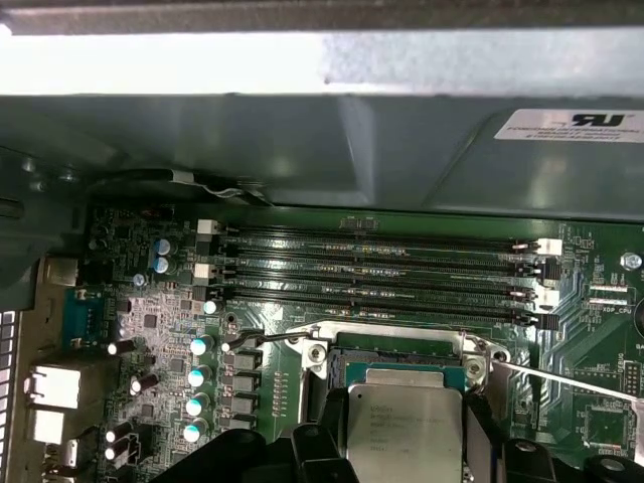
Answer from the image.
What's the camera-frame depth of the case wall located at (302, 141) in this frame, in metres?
Around 0.101 m.
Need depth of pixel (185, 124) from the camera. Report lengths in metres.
Looks like 0.098 m.
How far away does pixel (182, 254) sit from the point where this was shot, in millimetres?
It's roughly 201 mm from the lens.
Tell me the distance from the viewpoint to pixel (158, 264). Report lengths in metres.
Roughly 0.193 m.
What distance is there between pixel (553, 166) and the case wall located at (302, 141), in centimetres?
approx 6.5 cm
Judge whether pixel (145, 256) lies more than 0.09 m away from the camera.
yes
